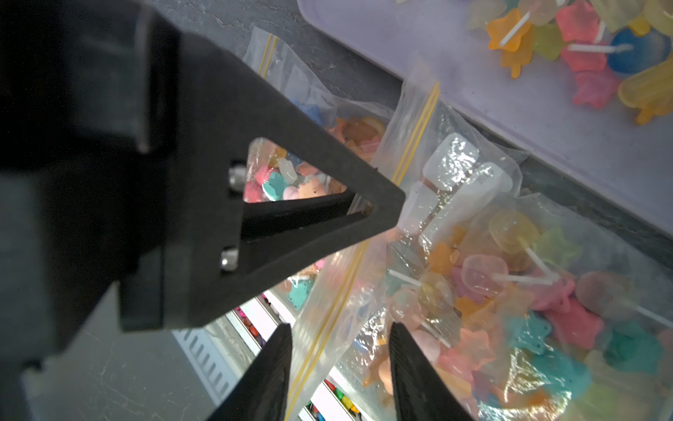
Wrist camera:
The lateral correction needed for the lilac tray near <615, 155> is to the right.
Straight-line range from the fingertips to the ziploc bag near <452, 171>: 0.098 m.
Judging by the wrist camera, the tool tip reaches alignment with the lilac tray near <615, 155> by moving up.
In the pointing direction, the distance still to close between the jaws and the lilac tray near <615, 155> is 0.064 m.
